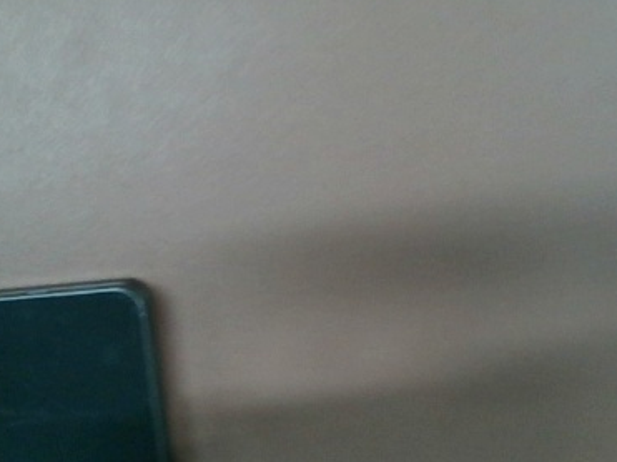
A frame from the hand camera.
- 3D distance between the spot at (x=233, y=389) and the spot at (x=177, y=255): 5.2 cm
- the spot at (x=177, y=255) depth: 22.2 cm
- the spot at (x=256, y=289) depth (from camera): 22.4 cm
